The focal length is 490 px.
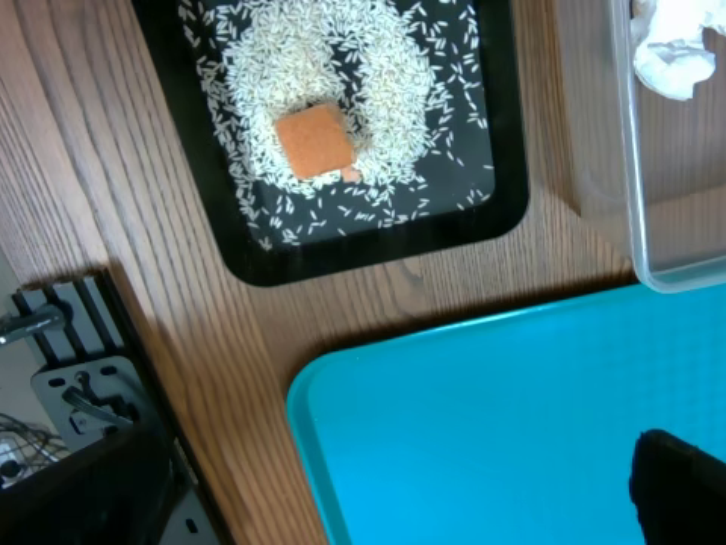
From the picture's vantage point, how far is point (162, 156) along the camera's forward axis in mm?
314

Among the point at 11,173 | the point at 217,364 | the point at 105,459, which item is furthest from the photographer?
the point at 217,364

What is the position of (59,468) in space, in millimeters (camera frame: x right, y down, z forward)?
(-44, 29, 74)

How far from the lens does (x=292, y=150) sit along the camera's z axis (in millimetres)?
286

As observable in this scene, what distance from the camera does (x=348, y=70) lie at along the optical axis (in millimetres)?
293

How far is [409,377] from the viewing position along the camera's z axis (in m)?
0.373

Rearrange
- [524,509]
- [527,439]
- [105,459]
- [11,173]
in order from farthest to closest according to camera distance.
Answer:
[524,509] → [527,439] → [11,173] → [105,459]

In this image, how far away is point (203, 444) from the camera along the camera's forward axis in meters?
0.391

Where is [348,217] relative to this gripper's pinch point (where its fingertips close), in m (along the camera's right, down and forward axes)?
(-0.015, -0.070, 0.231)

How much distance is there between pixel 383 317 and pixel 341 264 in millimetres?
57

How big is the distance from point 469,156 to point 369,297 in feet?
0.389

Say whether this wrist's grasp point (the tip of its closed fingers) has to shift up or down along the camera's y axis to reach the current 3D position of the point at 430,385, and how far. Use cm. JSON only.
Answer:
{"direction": "down", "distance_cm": 5.3}

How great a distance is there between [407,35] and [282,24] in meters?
0.072

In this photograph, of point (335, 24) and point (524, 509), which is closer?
point (335, 24)

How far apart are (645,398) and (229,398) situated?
333 mm

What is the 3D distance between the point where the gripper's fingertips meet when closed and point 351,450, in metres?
0.320

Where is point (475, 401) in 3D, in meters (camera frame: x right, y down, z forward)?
(0.090, 0.102, 0.382)

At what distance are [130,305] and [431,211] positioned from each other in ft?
0.706

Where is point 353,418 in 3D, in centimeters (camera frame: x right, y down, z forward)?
(-0.7, 11.4, 38.5)

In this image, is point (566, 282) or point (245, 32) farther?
point (566, 282)

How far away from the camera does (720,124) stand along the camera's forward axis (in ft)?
1.019

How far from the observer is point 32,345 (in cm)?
33.1

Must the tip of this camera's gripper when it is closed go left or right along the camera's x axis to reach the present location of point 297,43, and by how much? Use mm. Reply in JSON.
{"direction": "left", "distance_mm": 44}

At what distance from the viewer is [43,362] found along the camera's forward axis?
13.24 inches

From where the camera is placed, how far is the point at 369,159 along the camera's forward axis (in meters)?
0.312

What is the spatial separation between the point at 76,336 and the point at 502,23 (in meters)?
0.330

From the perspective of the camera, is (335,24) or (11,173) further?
(11,173)
